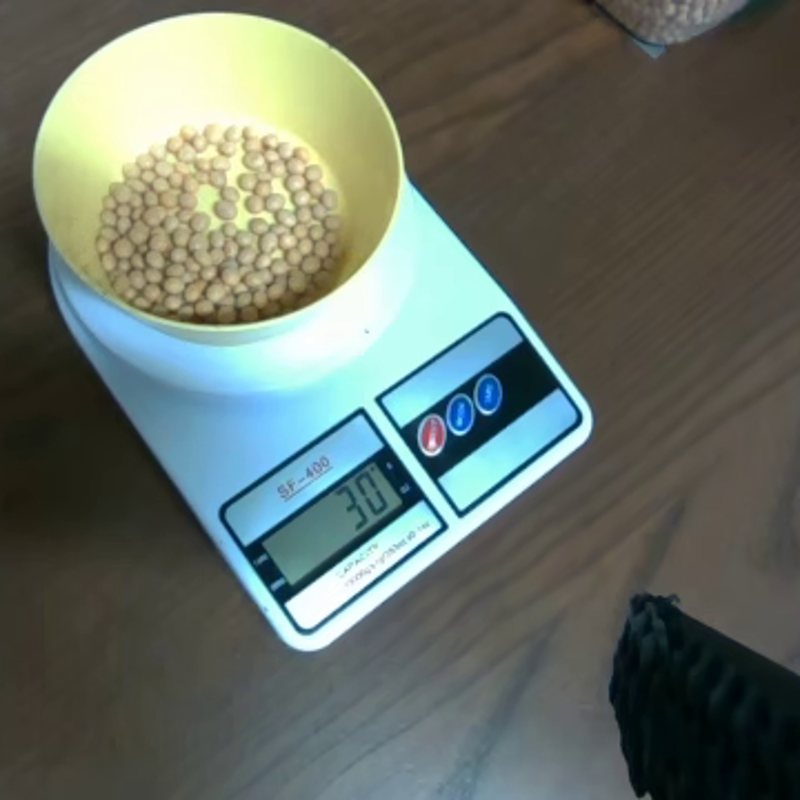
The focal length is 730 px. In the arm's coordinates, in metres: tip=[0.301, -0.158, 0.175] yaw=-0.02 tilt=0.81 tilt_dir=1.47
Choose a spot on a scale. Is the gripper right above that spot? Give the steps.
Scale: at (350, 436)
Where the gripper would land: (257, 664)
Error right in the picture ≈ 0.031 m
Error up in the picture ≈ 0.081 m
Picture right, in the arm's axes = (cos(yaw), sin(yaw)) = (cos(-0.02), sin(-0.02)) = (1.000, -0.020)
Picture up, in the arm's axes = (-sin(yaw), cos(yaw)) = (0.020, 1.000)
Move = error right · picture right + error up · picture up = 0.031 · (1.000, -0.020) + 0.081 · (0.020, 1.000) = (0.033, 0.080) m
Goal = tip + move = (0.301, -0.158) + (0.033, 0.080) = (0.334, -0.078) m
Length of the move = √(0.033² + 0.080²) = 0.087 m
Lined up (within 0.02 m)? 0.087 ≥ 0.02, so no
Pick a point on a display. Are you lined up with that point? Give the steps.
Display: at (350, 510)
Where the gripper would land: (257, 664)
Error right in the picture ≈ 0.032 m
Error up in the picture ≈ 0.054 m
Picture right, in the arm's axes = (cos(yaw), sin(yaw)) = (cos(-0.02), sin(-0.02)) = (1.000, -0.020)
Picture up, in the arm's axes = (-sin(yaw), cos(yaw)) = (0.020, 1.000)
Move = error right · picture right + error up · picture up = 0.032 · (1.000, -0.020) + 0.054 · (0.020, 1.000) = (0.033, 0.053) m
Goal = tip + move = (0.301, -0.158) + (0.033, 0.053) = (0.334, -0.105) m
Length of the move = √(0.033² + 0.053²) = 0.062 m
Lined up (within 0.02 m)? 0.062 ≥ 0.02, so no
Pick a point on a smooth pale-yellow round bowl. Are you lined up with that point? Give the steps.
Smooth pale-yellow round bowl: at (196, 70)
Where the gripper would land: (257, 664)
Error right in the picture ≈ -0.029 m
Error up in the picture ≈ 0.203 m
Picture right, in the arm's axes = (cos(yaw), sin(yaw)) = (cos(-0.02), sin(-0.02)) = (1.000, -0.020)
Picture up, in the arm's axes = (-sin(yaw), cos(yaw)) = (0.020, 1.000)
Move = error right · picture right + error up · picture up = -0.029 · (1.000, -0.020) + 0.203 · (0.020, 1.000) = (-0.025, 0.204) m
Goal = tip + move = (0.301, -0.158) + (-0.025, 0.204) = (0.276, 0.046) m
Length of the move = √((-0.025)² + 0.204²) = 0.206 m
Lined up (within 0.02 m)? 0.206 ≥ 0.02, so no
